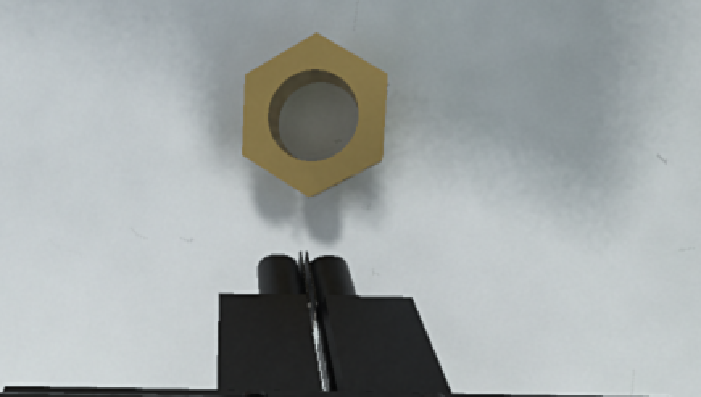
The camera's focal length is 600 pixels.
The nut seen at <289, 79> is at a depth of 17 cm.
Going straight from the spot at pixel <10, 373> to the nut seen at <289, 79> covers 14 cm.
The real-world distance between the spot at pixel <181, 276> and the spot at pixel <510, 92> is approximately 11 cm.
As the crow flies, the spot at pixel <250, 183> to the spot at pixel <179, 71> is 4 cm.
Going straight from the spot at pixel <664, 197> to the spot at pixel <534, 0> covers 6 cm.
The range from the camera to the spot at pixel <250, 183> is 19 cm.
